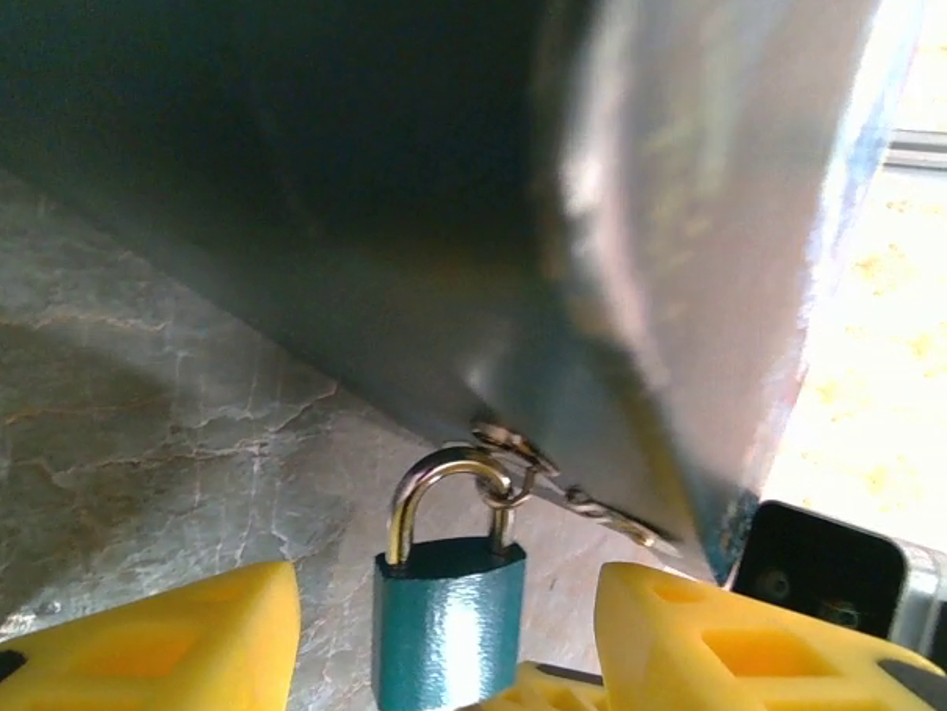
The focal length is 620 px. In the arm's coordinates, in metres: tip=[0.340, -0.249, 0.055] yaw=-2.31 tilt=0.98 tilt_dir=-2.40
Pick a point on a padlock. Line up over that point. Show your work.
Padlock: at (450, 628)
Going straight down, the gripper lands at: (436, 585)
Error right in the image ≈ -0.001 m
Error up in the image ≈ -0.006 m
Image right, in the arm's axes = (cos(yaw), sin(yaw)) = (cos(-2.31), sin(-2.31)) = (-0.674, -0.739)
Image up, in the arm's axes = (-sin(yaw), cos(yaw)) = (0.739, -0.674)
Move = error right · image right + error up · image up = -0.001 · (-0.674, -0.739) + (-0.006) · (0.739, -0.674) = (-0.004, 0.005) m
Goal = tip + move = (0.340, -0.249) + (-0.004, 0.005) = (0.336, -0.244) m
Length of the move = √((-0.004)² + 0.005²) = 0.006 m
Lined up before the move (within 0.02 m)? 0.006 < 0.02, so yes
